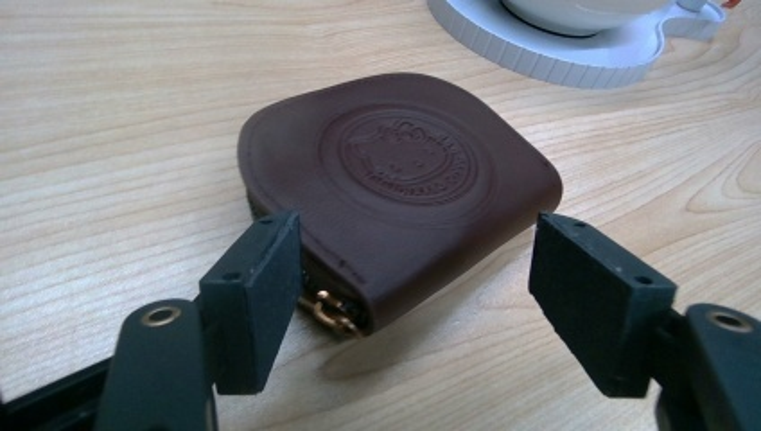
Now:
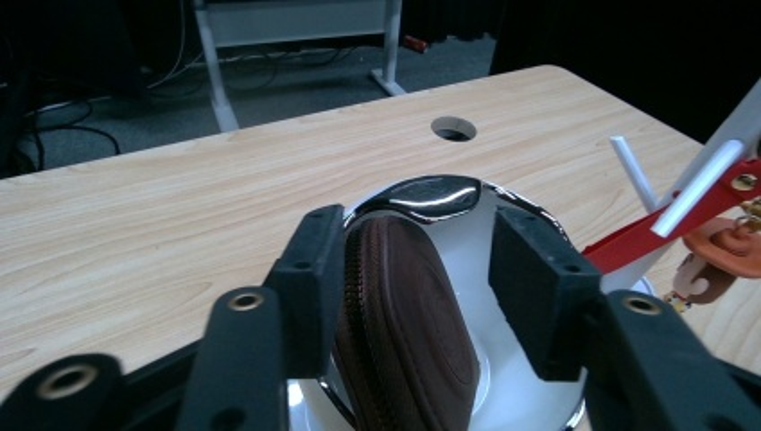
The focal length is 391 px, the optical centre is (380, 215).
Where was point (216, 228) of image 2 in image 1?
out of view
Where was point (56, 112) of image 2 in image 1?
out of view
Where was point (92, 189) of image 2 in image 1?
out of view
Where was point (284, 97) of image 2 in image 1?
out of view
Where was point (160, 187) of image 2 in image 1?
out of view
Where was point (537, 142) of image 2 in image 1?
out of view
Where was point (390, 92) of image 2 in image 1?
out of view
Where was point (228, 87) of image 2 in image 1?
out of view
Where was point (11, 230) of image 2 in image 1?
out of view
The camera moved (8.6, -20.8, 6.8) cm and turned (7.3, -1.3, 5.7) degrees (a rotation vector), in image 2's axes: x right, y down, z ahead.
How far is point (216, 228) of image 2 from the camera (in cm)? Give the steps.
Same point in image 1: out of view, so can't triangulate
Depth by eye: about 29.8 cm
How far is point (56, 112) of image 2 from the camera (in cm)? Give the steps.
Same point in image 1: out of view, so can't triangulate
Depth by eye: about 152.1 cm
